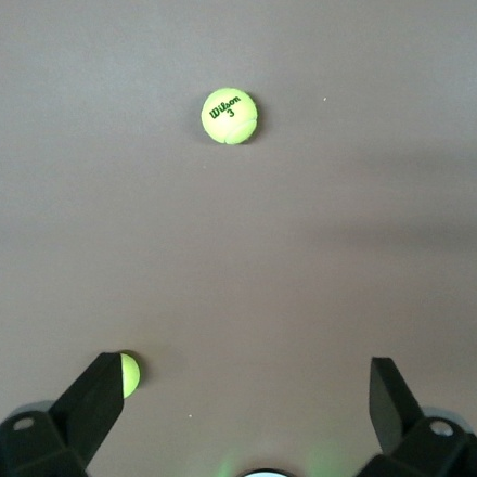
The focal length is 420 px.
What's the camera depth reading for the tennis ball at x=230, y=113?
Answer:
approx. 19.5 in
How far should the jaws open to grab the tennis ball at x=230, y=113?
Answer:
approx. 2.6 in
